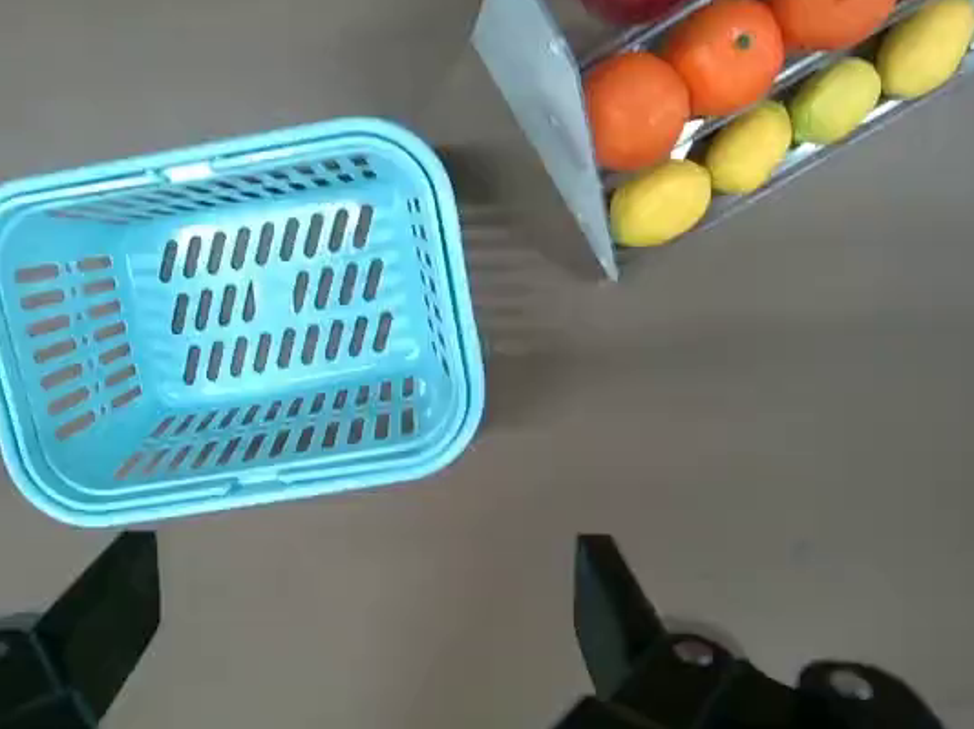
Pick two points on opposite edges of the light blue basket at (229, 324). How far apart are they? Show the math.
Real span ≈ 23.1 cm
Edges: (187, 148), (253, 504)
Span in pixels = sqrt((253 - 187)^2 + (504 - 148)^2) = 362 px
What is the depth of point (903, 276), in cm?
61.5
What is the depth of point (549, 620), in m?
0.668
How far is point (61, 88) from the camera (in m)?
0.606
